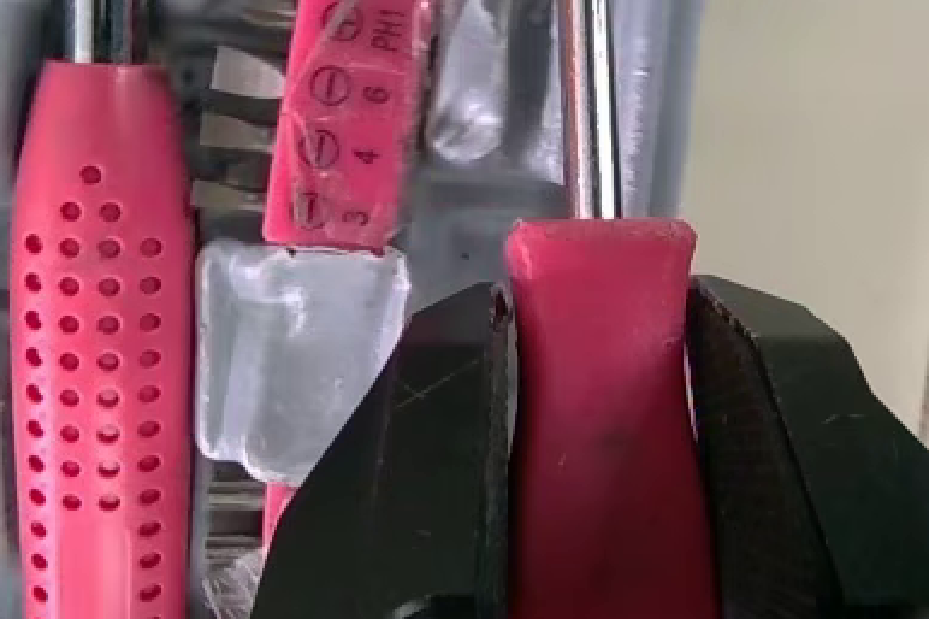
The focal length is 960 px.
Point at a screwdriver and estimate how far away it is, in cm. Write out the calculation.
Pixel: (99, 215)
Endpoints: (13, 240), (191, 240)
Size in pixels = 191 - 13 = 178 px
Actual size ≈ 2.1 cm
Depth = focal length * actual size / size in pixels = 960 * 2.1 / 178 = 11.3 cm
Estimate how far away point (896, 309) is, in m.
0.157
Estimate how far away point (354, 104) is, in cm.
11.8
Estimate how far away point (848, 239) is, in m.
0.153
